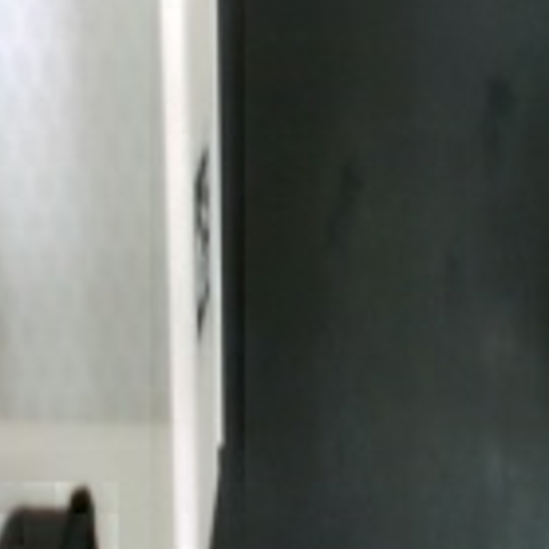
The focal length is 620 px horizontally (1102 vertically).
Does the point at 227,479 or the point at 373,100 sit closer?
the point at 373,100

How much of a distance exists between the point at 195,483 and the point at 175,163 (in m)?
0.04

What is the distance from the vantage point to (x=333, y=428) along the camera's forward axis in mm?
174

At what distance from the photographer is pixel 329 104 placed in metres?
0.16

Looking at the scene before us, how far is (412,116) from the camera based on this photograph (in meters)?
0.16

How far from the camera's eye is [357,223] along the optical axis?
162mm

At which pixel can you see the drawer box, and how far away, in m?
(25, 183), 0.160 m

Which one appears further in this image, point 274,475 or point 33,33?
point 274,475

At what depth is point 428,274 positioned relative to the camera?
0.538 ft

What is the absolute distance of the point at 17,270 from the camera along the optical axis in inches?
6.48

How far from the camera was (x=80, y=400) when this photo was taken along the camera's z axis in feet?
0.56

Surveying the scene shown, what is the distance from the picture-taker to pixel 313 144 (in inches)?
6.21

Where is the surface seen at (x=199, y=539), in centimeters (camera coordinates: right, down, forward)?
(-1.6, 3.1, 13.3)

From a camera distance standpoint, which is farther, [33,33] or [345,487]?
[345,487]

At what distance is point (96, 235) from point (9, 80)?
2.9 cm

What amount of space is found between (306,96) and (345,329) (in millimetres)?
38

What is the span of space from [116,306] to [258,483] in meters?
0.05

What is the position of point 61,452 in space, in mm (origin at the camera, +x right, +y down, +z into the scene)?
(-54, 25, 164)
